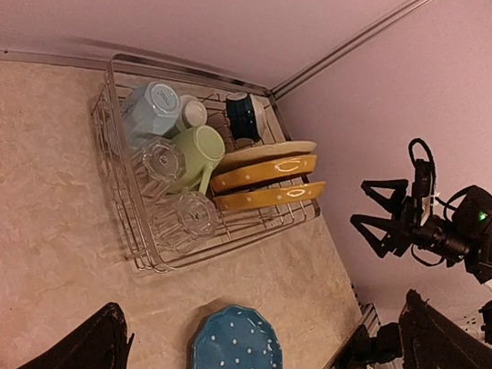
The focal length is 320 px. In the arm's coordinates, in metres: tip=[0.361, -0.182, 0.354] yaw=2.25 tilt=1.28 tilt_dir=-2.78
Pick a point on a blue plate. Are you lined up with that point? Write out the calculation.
Blue plate: at (235, 347)
Where the gripper would land if it went straight down: (48, 340)
Error right in the picture ≈ 0.293 m
Error up in the picture ≈ 0.043 m (as if seen from straight overhead; perspective puts the point's pixel below the landing spot)
Picture right, in the arm's axes = (cos(yaw), sin(yaw)) = (cos(2.25), sin(2.25)) = (-0.628, 0.778)
Picture up, in the arm's axes = (-sin(yaw), cos(yaw)) = (-0.778, -0.628)
Move = error right × picture right + error up × picture up = 0.293 × (-0.628, 0.778) + 0.043 × (-0.778, -0.628) = (-0.217, 0.201) m
Goal = tip + move = (0.361, -0.182) + (-0.217, 0.201) = (0.144, 0.019) m
Length of the move = √((-0.217)² + 0.201²) = 0.296 m
Lined up (within 0.02 m)? 0.296 ≥ 0.02, so no
